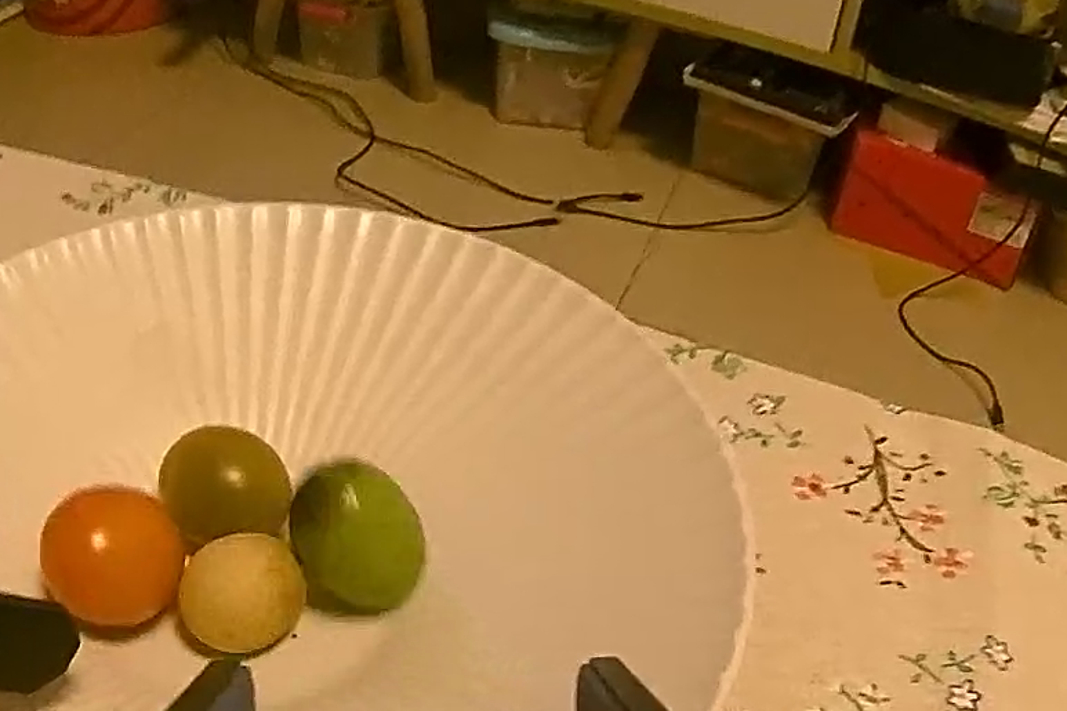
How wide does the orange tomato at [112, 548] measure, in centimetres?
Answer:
2.5 cm
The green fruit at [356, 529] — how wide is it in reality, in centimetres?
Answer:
2.2 cm
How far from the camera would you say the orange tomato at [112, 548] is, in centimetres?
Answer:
16.5 cm
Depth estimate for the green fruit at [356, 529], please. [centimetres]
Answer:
17.5 cm
